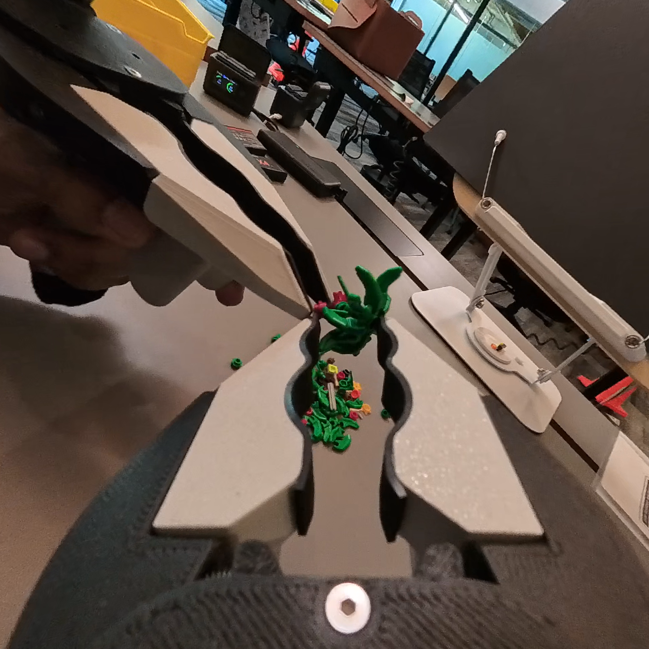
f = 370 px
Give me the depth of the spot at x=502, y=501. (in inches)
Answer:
Depth: 2.5 in.
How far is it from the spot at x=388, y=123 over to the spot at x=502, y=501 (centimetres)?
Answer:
It comes to 216.4 cm.
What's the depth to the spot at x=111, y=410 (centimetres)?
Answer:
Close to 20.1 cm.
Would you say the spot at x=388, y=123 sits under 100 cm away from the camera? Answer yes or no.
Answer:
no
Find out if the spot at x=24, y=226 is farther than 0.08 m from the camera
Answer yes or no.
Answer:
yes
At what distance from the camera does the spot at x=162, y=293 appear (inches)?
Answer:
Estimated at 6.1 in.
